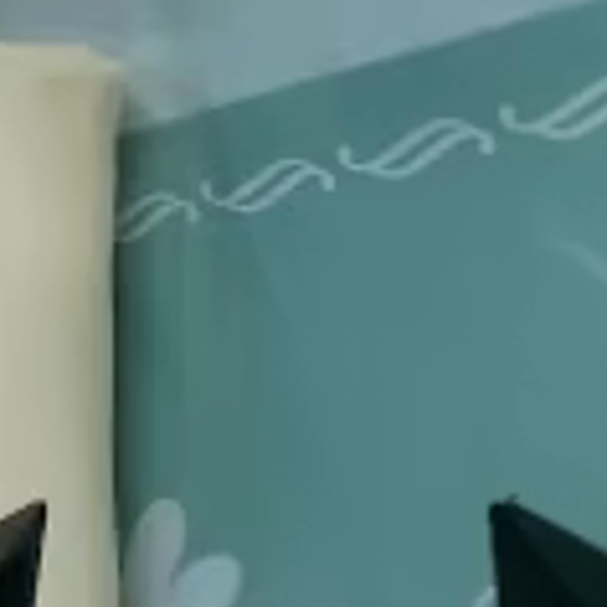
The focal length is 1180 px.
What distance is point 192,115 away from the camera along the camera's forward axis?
0.888ft

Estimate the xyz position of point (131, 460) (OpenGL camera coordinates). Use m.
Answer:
(-0.045, -0.041, -0.307)

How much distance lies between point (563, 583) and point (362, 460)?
0.11m

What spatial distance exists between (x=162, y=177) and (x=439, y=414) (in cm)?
8.6

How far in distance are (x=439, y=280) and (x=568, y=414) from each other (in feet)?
0.13

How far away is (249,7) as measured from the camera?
25.9 cm

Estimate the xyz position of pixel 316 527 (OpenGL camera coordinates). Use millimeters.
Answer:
(3, -54, -283)

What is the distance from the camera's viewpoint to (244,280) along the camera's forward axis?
27.6cm

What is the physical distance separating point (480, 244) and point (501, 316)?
0.052ft

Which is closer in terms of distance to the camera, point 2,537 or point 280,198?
point 2,537

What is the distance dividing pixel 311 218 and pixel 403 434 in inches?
2.08

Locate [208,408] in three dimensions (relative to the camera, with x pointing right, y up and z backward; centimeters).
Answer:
(-2.4, -2.6, -29.0)

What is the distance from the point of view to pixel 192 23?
26.6 cm

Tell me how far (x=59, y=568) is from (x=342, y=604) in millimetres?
77

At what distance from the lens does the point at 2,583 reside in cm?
16.8

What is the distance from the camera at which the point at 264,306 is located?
275 millimetres

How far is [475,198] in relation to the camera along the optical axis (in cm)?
24.5

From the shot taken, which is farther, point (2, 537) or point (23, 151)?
point (23, 151)

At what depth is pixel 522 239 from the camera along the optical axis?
9.56 inches

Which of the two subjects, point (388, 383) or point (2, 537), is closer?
point (2, 537)

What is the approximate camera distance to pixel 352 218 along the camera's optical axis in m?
0.26
